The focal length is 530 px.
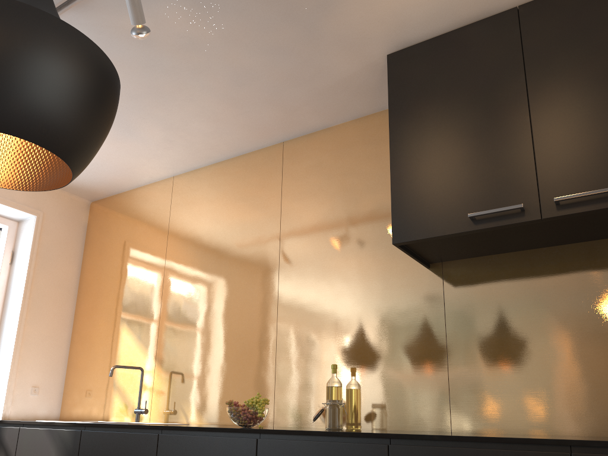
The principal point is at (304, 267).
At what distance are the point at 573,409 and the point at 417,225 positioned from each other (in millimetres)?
1060

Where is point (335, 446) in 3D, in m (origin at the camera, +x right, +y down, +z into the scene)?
(0.13, 0.72, 2.12)

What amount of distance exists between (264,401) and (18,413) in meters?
2.37

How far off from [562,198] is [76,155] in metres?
1.79

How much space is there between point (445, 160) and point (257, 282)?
1.54m

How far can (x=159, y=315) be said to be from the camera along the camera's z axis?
3.90 metres

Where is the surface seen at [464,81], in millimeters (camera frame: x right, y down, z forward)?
(755, -874, 2468)

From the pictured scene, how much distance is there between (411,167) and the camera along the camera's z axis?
8.23 feet

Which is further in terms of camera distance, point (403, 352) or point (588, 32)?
point (403, 352)

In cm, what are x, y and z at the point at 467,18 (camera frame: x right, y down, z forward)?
(78, -119, 251)

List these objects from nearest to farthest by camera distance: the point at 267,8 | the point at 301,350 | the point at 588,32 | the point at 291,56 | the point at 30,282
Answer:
the point at 588,32
the point at 267,8
the point at 291,56
the point at 301,350
the point at 30,282

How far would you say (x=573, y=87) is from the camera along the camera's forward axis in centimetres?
219

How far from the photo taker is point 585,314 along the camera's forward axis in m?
2.38

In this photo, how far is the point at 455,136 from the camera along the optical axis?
7.95ft

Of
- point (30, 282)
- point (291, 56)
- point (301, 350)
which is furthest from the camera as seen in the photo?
point (30, 282)

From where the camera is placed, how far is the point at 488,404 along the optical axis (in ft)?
8.22

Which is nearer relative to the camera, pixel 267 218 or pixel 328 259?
pixel 328 259

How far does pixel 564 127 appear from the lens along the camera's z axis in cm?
216

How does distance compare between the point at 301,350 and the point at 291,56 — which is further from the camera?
the point at 301,350

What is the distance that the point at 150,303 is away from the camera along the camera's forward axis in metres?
3.99

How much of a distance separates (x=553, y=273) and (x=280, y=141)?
199 cm

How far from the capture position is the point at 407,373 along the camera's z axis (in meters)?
2.76

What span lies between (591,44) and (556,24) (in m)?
0.19
